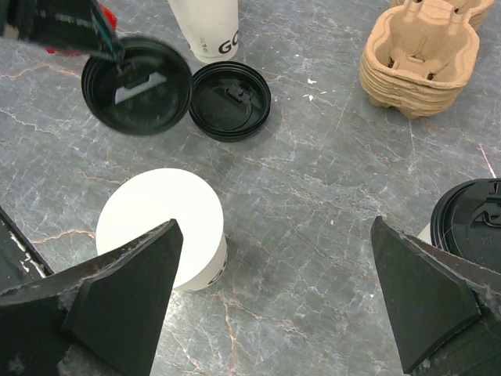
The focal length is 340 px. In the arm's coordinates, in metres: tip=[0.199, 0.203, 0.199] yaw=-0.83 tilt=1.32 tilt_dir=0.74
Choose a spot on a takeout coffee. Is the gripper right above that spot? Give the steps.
Takeout coffee: pixel (500, 236)
Spot straight below the gripper: (280, 291)
Gap right in the image ≈ 0.146 m
Gap up in the image ≈ 0.017 m
Image right, in the arm's axes = (cos(yaw), sin(yaw)) = (cos(-0.83), sin(-0.83)) = (0.675, -0.738)
Image up, in the arm's axes = (-sin(yaw), cos(yaw)) = (0.738, 0.675)
Move = gap right * image right + gap up * image up = 0.146 * (0.675, -0.738) + 0.017 * (0.738, 0.675) = (0.111, -0.096) m
Goal = tip + move = (0.199, 0.203) + (0.111, -0.096) = (0.310, 0.107) m
Length of the move = sqrt(0.111^2 + (-0.096)^2) = 0.147 m
Lined up (within 0.02 m)? 0.147 >= 0.02, so no
